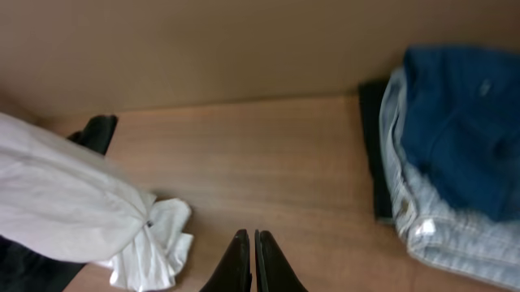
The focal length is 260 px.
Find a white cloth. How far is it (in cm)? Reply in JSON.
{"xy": [76, 213], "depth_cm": 30.0}
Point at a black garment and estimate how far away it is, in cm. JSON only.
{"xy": [372, 88], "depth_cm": 45.2}
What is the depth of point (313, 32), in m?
0.40
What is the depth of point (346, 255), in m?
0.36
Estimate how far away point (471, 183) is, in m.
0.26
